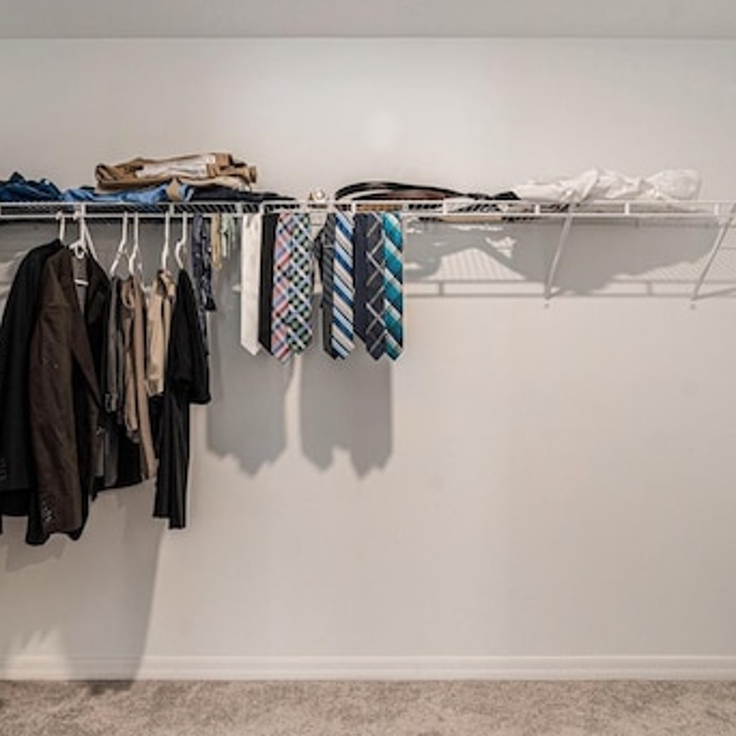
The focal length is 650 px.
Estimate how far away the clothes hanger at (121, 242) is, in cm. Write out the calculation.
Edge pixels: (128, 214), (113, 276)
Actual size ≈ 23.5 cm
Size in the image = √((128 - 113)² + (276 - 214)²) = 64 px
Depth = focal length · actual size / size in the image = 650 · 23.5 / 64 = 238.7 cm
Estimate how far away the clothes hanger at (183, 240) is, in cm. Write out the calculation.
Edge pixels: (183, 214), (182, 269)
Actual size ≈ 20.4 cm
Size in the image = √((183 - 182)² + (269 - 214)²) = 55 px
Depth = focal length · actual size / size in the image = 650 · 20.4 / 55 = 241.1 cm
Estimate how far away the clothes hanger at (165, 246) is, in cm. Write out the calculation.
Edge pixels: (168, 211), (163, 273)
Actual size ≈ 22.9 cm
Size in the image = √((168 - 163)² + (273 - 211)²) = 62 px
Depth = focal length · actual size / size in the image = 650 · 22.9 / 62 = 240.1 cm
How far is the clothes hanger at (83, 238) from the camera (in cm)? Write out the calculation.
Edge pixels: (82, 210), (96, 259)
Actual size ≈ 18.2 cm
Size in the image = √((96 - 82)² + (259 - 210)²) = 51 px
Depth = focal length · actual size / size in the image = 650 · 18.2 / 51 = 232.0 cm
